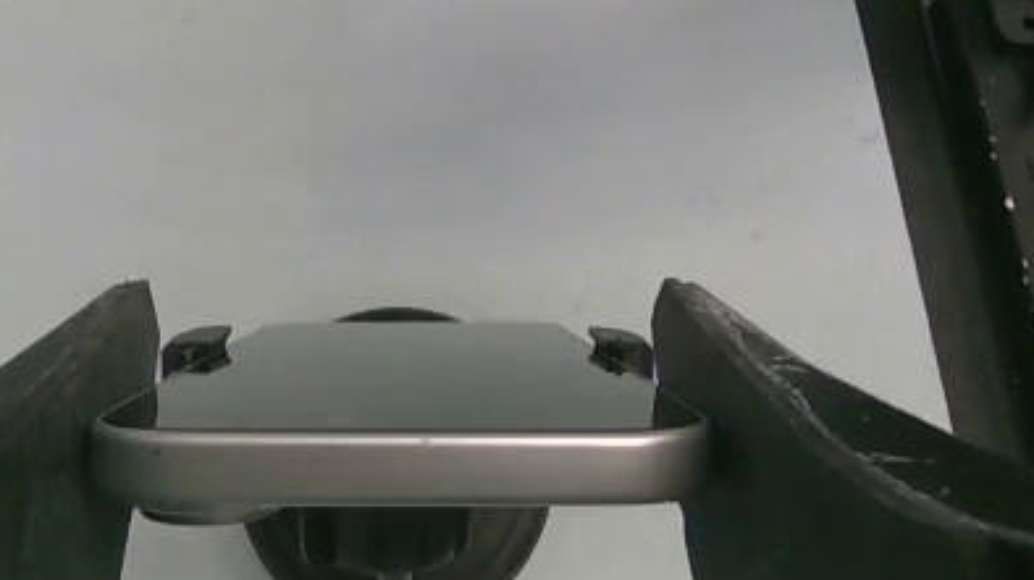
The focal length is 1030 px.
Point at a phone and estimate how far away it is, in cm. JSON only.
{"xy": [313, 413], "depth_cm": 12.3}
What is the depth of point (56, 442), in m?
0.098
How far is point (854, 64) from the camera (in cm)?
43.6
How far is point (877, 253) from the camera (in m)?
0.408
